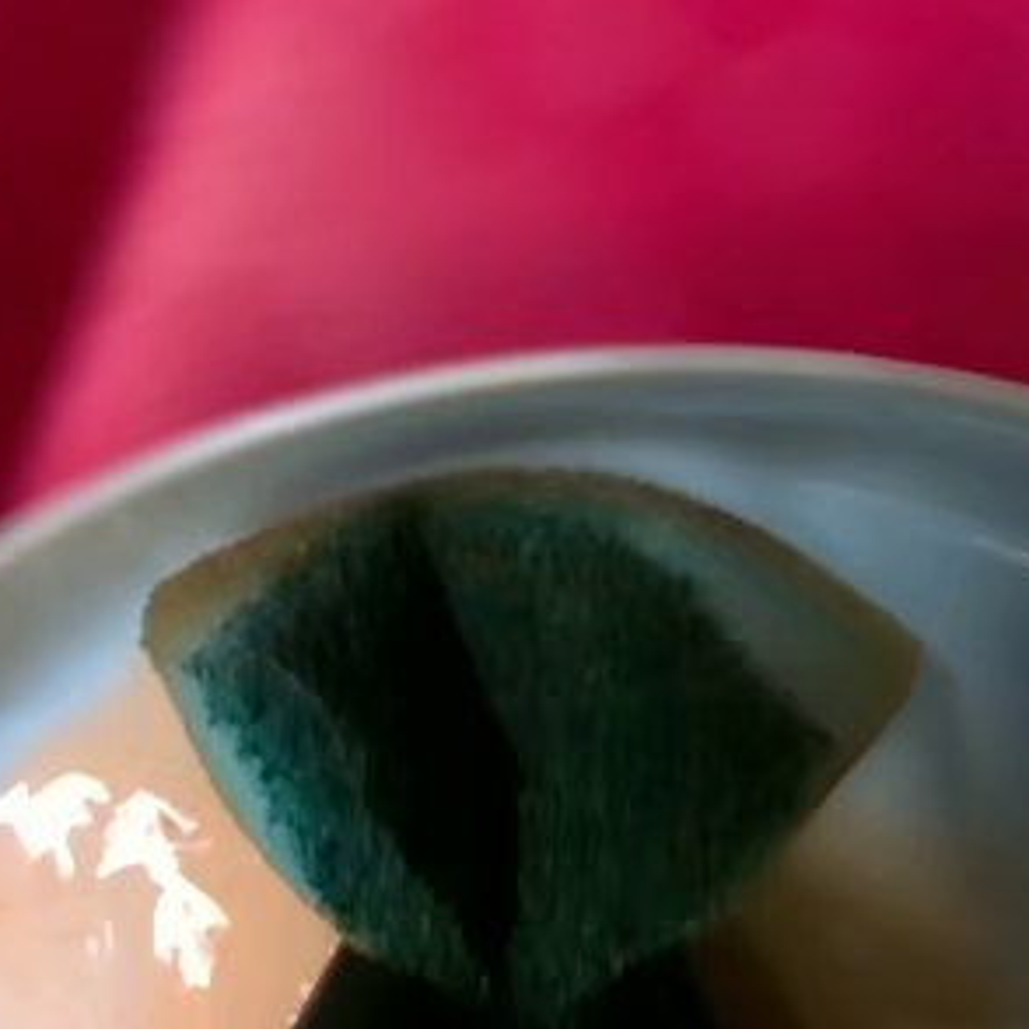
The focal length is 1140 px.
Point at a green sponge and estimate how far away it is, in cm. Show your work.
Position in the image: (537, 691)
Opposite edges: (314, 516), (740, 884)
Size in the image = √((740 − 314)² + (884 − 516)²) = 563 px
Physical size ≈ 3.8 cm
Depth = focal length × physical size / size in the image = 1140 × 3.8 / 563 = 7.7 cm
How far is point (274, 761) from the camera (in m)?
0.073
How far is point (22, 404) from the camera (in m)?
0.097
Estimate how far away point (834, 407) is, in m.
0.088
